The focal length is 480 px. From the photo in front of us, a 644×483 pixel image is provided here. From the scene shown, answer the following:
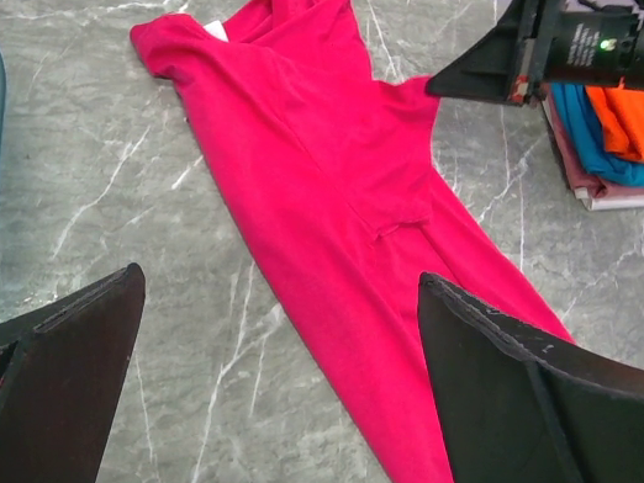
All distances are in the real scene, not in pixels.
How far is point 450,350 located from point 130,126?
13.49 inches

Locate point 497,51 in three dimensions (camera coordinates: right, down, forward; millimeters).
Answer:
(150, -163, 413)

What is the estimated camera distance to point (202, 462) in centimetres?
33.1

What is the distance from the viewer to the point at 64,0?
0.387m

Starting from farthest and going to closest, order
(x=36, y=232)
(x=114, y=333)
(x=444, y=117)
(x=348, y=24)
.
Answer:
(x=444, y=117)
(x=348, y=24)
(x=36, y=232)
(x=114, y=333)

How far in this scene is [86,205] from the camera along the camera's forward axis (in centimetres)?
34.6

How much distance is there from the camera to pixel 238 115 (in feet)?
1.329

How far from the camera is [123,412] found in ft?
1.042

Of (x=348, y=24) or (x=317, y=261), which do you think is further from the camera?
(x=348, y=24)

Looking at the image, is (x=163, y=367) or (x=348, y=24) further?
(x=348, y=24)

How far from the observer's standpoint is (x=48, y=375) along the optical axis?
0.304 feet

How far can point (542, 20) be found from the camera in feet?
1.221

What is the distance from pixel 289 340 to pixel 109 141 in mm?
213

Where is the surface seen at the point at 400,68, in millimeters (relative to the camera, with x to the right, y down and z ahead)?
(90, -199, 551)

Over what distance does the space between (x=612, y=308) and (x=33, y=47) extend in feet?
2.156

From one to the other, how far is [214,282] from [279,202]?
0.086 metres

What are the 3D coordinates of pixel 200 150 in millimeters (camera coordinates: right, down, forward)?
(-103, -77, 402)

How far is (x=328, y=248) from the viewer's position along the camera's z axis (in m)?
0.408

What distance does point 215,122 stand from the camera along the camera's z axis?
0.393m

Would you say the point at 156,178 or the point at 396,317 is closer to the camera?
the point at 156,178

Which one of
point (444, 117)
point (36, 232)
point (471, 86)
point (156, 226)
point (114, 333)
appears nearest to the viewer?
point (114, 333)

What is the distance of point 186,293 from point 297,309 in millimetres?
89

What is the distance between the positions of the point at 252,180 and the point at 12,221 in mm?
177
